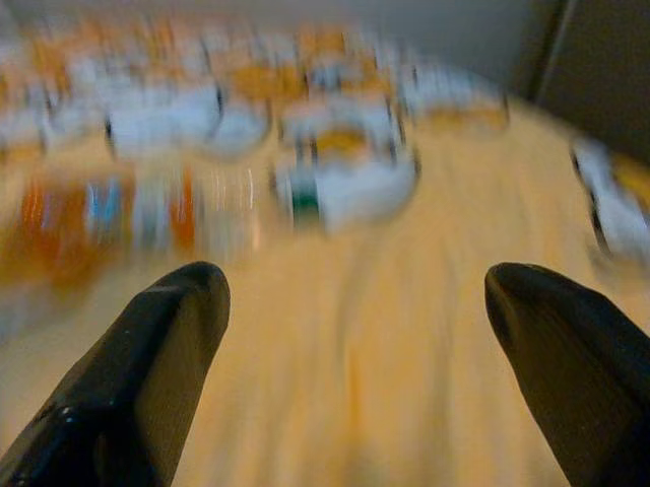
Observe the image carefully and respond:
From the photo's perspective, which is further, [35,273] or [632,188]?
[632,188]

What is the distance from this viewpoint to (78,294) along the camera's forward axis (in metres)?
0.237

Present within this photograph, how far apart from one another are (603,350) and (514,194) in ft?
1.014

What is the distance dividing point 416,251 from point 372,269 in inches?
1.49

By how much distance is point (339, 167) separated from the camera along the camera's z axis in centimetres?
37.1

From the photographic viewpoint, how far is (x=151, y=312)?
71 mm

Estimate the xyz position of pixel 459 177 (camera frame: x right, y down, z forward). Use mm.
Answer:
(120, -55, 368)

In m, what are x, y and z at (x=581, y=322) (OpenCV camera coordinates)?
(0.043, 0.014, 0.070)

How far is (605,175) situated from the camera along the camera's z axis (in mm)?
378

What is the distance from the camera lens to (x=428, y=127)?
0.469 m

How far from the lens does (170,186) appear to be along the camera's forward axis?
33.2cm

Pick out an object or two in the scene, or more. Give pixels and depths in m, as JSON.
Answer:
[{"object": "bottle", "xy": [133, 217], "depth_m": 0.286}]

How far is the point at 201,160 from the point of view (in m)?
0.381

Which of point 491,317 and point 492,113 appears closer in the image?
point 491,317

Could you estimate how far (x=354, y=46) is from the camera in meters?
0.893

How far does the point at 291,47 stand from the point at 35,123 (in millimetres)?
543

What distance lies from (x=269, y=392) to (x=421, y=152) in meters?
0.291

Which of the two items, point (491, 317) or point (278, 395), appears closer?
point (491, 317)
